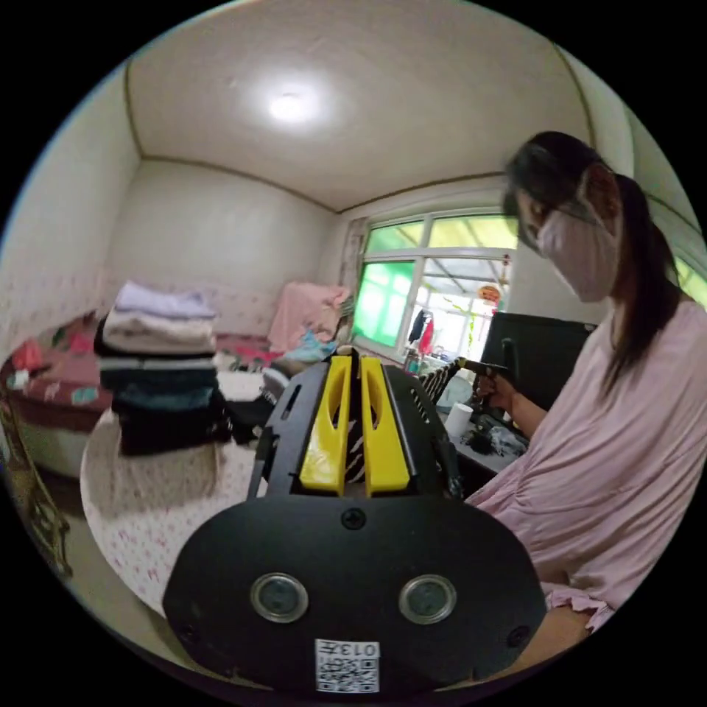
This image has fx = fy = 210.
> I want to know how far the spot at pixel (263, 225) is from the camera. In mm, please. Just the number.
2284
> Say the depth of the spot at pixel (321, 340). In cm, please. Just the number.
243.4
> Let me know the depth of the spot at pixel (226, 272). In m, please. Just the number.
2.201
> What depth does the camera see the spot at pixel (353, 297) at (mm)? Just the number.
2573
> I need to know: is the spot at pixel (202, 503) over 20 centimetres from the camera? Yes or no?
Yes.
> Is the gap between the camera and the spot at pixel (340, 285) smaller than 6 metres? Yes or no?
Yes.
